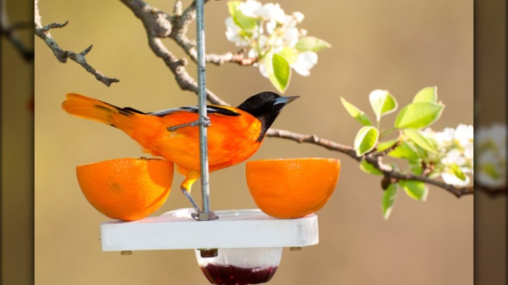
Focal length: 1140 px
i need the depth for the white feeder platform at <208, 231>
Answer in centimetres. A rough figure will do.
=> 87 centimetres
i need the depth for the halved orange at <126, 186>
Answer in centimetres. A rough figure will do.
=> 87 centimetres
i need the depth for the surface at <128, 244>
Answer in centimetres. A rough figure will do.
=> 87 centimetres
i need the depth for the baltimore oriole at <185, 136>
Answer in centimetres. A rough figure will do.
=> 89 centimetres
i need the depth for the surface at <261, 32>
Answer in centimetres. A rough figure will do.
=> 114 centimetres
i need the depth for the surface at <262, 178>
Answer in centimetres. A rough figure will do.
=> 87 centimetres
